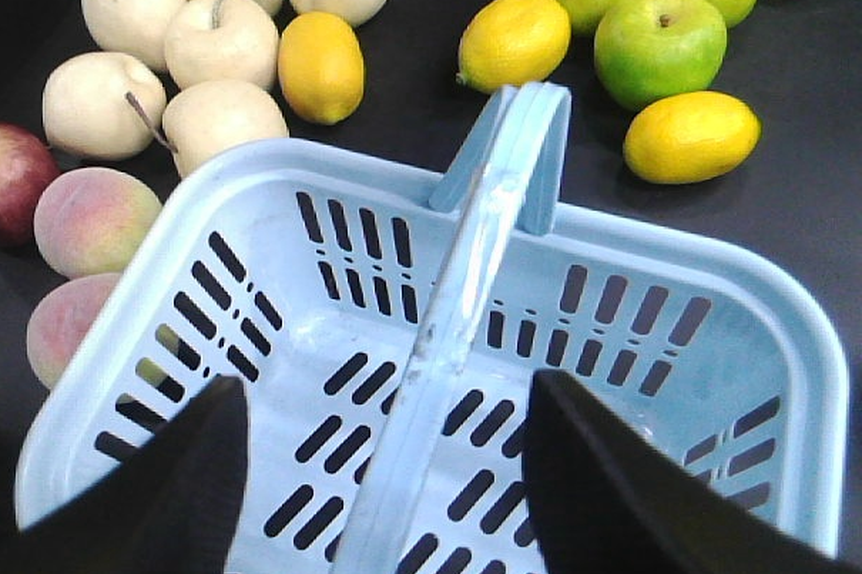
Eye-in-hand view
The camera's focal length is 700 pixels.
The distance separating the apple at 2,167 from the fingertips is 0.425 metres.
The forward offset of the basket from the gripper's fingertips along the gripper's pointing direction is 0.264 metres.
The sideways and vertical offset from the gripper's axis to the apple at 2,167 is 0.242 metres left and 0.049 metres down.
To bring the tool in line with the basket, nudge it left.
